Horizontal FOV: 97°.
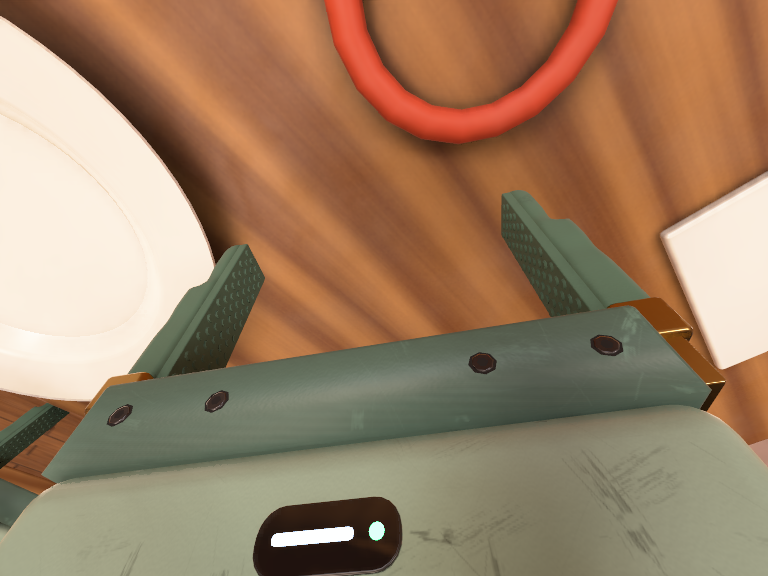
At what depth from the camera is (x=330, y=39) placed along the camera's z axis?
0.157 m

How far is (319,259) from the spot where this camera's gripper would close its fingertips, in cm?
8.0

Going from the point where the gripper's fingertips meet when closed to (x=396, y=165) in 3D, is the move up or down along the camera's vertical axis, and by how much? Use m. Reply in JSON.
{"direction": "up", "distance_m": 0.047}

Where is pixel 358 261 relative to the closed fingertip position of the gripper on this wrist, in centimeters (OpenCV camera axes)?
(-1.2, 0.4, 7.2)

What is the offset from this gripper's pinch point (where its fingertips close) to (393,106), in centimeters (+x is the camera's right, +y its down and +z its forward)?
(0.9, -6.3, 0.8)

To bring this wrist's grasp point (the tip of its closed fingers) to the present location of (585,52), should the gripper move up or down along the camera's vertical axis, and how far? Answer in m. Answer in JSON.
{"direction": "up", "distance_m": 0.081}

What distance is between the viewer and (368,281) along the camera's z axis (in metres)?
0.232

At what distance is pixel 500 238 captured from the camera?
0.215 meters

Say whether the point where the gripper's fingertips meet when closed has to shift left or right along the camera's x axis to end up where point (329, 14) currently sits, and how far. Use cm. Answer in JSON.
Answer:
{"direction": "left", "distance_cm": 1.9}

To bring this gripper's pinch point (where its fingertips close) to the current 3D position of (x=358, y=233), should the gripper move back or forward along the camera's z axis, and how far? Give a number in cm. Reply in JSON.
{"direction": "forward", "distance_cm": 6.1}

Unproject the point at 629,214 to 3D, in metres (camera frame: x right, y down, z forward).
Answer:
(0.151, -0.045, 0.207)

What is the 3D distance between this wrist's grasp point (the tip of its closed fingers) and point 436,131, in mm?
64

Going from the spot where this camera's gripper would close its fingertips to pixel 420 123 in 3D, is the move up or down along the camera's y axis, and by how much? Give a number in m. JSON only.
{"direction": "up", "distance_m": 0.057}

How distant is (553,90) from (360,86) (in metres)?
0.089

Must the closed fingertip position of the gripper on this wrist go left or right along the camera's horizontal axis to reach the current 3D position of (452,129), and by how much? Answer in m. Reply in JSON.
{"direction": "right", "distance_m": 0.038}

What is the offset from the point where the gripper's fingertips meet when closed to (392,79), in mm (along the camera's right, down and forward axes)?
(8, -74, 5)

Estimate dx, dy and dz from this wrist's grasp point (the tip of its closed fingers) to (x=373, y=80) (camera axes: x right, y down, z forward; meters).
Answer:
(0.000, -0.072, 0.002)

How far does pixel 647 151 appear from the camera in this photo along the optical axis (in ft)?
0.613
